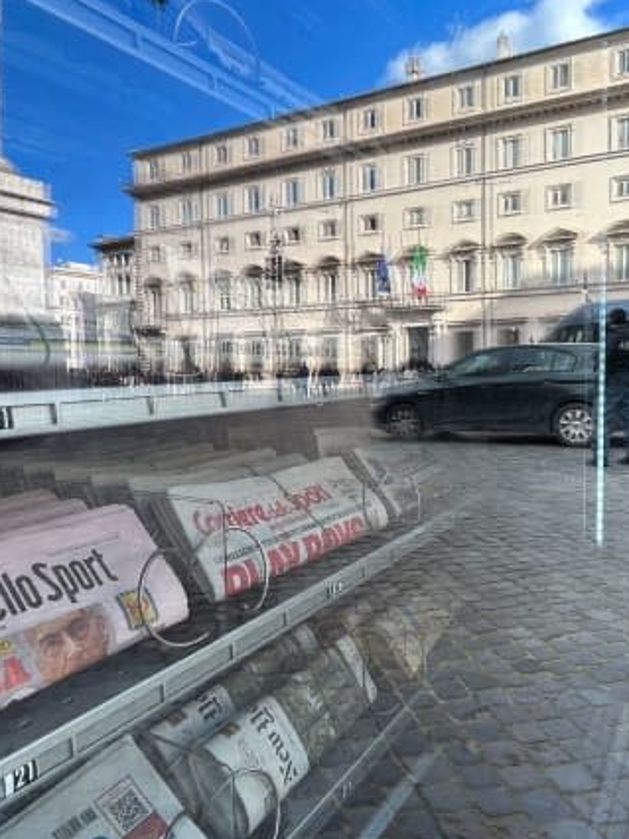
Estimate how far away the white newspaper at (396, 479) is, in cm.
227.0
